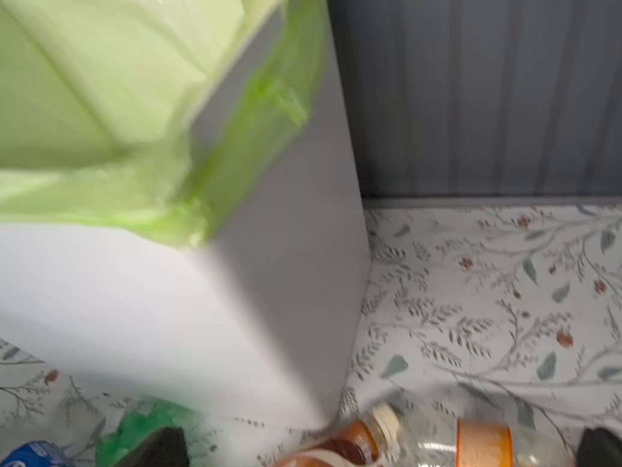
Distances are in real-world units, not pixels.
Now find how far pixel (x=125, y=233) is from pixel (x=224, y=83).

71 millimetres

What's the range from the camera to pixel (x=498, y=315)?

404 millimetres

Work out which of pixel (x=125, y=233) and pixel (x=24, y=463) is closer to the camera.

pixel (x=125, y=233)

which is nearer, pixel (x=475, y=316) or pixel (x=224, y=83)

pixel (x=224, y=83)

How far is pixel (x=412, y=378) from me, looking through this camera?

392 millimetres

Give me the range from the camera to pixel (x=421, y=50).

402 millimetres

